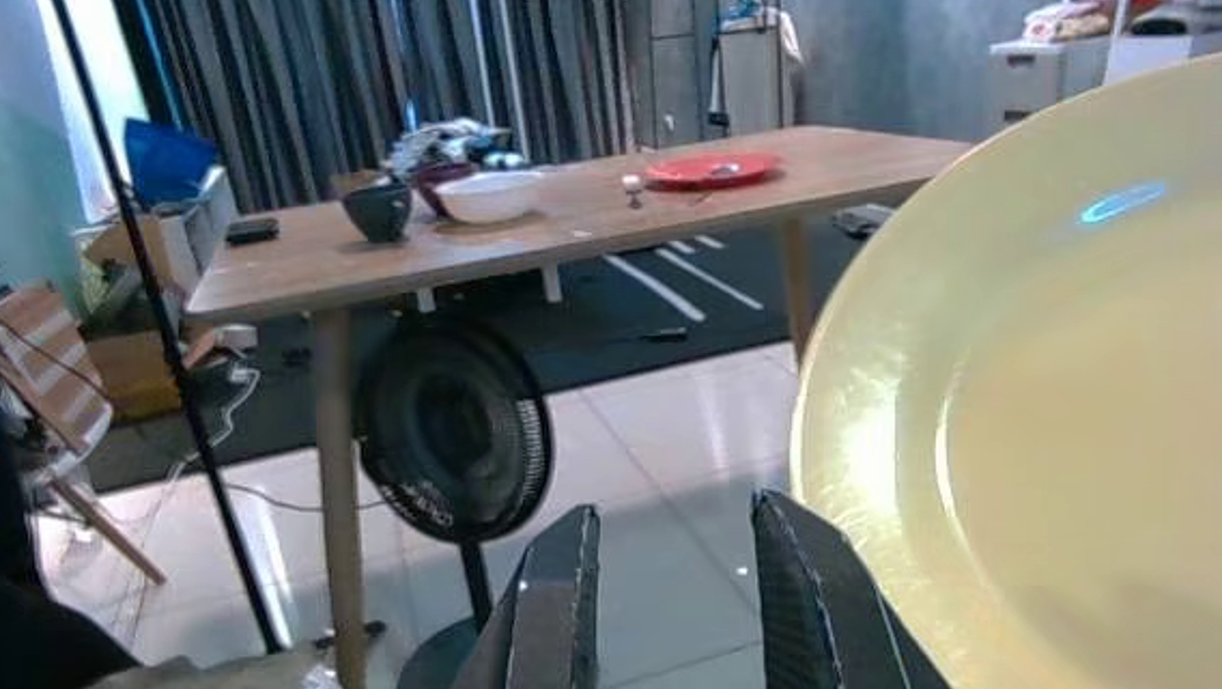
**Question:** The dark cup @ (379, 209) width (cm)?
**Answer:** 8 centimetres

**Question:** Where along the depth axis is the dark cup @ (379, 209), counting from the camera (cm)?
**Answer:** 108 centimetres

